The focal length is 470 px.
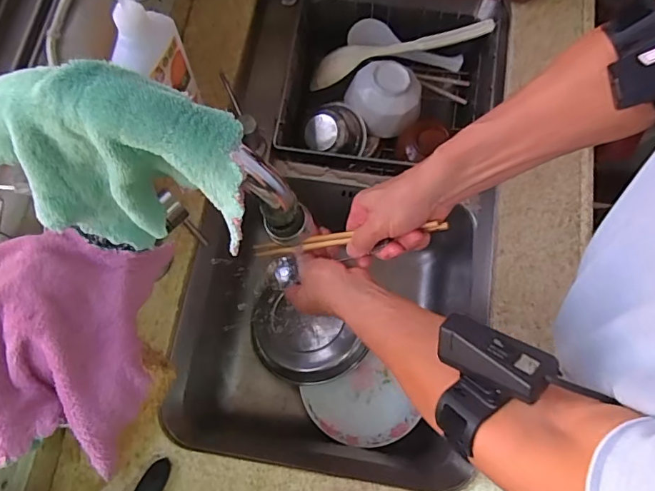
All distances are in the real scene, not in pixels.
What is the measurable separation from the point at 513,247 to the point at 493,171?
197 millimetres

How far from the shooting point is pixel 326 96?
2.603 ft

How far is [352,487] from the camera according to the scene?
0.51 m

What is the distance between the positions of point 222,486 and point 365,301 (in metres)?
0.27

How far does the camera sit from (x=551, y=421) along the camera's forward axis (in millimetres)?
291

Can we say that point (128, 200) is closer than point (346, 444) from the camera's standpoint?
Yes

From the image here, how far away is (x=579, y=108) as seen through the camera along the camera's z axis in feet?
1.28

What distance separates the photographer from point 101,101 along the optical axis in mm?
227

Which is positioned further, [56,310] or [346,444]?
[346,444]

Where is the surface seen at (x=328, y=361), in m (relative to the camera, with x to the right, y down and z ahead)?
(0.002, 0.173, 0.697)

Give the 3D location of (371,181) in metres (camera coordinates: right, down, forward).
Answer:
(0.060, -0.088, 0.669)

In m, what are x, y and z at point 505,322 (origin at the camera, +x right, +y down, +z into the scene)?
(0.215, 0.095, 0.579)

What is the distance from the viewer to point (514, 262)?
597 millimetres

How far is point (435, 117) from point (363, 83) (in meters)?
0.14

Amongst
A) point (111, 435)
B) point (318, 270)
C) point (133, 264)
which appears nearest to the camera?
point (111, 435)

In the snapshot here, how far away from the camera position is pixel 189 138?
0.24m

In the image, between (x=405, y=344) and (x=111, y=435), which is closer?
(x=111, y=435)

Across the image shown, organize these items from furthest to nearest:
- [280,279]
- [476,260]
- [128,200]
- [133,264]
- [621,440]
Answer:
[476,260]
[280,279]
[133,264]
[128,200]
[621,440]

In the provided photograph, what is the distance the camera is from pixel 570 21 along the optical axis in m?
0.71

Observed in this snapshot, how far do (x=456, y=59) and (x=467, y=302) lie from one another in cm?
40.9

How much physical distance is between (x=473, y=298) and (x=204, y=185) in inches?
19.68

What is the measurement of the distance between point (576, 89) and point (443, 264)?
400mm

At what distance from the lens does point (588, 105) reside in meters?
0.39
